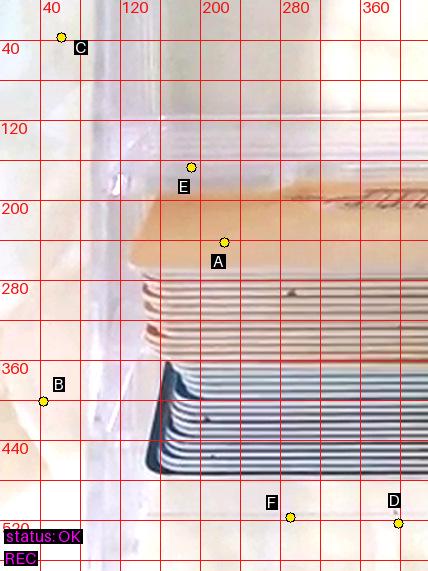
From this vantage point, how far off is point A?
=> 3.8 inches.
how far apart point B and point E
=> 2.2 inches.
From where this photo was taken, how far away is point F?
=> 6.1 inches.
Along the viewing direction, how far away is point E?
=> 6.2 inches.
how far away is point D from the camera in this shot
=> 6.1 inches.
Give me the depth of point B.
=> 6.2 inches.
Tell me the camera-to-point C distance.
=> 6.2 inches.
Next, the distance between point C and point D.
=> 4.6 inches.
